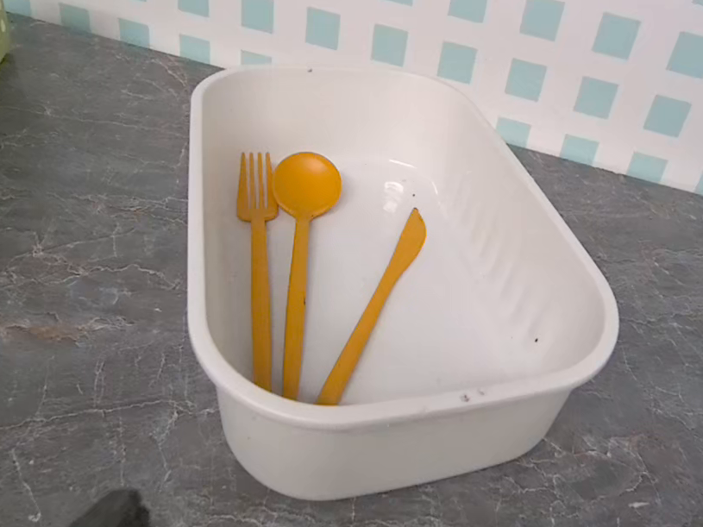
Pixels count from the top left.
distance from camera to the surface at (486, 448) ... 21.8 cm.
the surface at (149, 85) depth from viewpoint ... 46.1 cm.
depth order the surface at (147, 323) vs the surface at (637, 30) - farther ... The surface at (637, 30).
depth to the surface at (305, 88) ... 36.3 cm.
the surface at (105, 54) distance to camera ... 49.3 cm.
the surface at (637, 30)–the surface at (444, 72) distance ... 15.9 cm.
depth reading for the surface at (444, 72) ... 48.4 cm.
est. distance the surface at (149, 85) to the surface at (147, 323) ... 23.9 cm.
